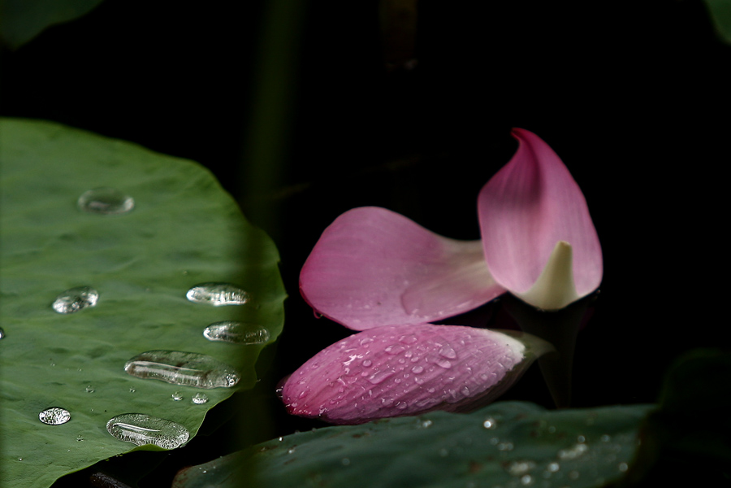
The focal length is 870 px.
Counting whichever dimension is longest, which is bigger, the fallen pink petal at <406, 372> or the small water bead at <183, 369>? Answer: the fallen pink petal
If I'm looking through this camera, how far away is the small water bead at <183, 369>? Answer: 0.297m
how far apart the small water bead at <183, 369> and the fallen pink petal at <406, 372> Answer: 0.080m
